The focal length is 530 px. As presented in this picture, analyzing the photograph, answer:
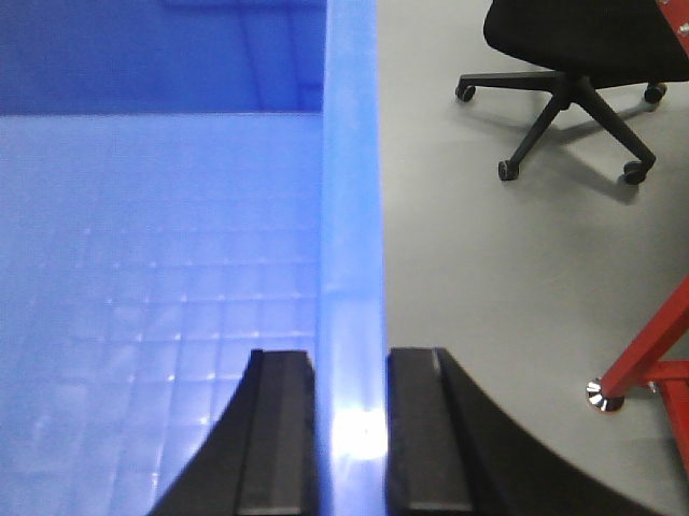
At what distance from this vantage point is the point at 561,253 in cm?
143.9

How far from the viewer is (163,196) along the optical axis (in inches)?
12.11

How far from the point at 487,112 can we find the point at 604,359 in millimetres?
873

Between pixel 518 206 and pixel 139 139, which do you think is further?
pixel 518 206

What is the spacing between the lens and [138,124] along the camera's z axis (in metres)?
0.327

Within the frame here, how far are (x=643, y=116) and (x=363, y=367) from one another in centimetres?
190.8

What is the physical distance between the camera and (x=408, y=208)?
1.556m

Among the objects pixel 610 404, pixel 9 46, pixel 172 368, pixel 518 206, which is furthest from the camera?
pixel 518 206

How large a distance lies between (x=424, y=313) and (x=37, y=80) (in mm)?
1140

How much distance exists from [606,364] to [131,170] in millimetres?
1251

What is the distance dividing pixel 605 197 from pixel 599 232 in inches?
5.17

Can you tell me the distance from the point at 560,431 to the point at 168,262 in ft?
3.754

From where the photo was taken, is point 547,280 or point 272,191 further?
point 547,280

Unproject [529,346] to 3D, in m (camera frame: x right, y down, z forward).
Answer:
(0.451, 0.256, 1.294)

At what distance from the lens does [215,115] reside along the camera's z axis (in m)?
0.325

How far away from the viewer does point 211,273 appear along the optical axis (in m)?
0.284

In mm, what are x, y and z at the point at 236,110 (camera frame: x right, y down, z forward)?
(-65, -80, 323)

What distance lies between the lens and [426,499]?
0.075 metres

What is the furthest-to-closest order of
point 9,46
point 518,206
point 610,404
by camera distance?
point 518,206
point 610,404
point 9,46

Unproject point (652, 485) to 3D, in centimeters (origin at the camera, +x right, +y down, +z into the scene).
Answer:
(64.8, 51.2, 111.7)

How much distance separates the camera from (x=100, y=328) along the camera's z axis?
27.3 centimetres

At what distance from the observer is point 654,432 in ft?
3.845

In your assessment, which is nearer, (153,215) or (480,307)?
(153,215)
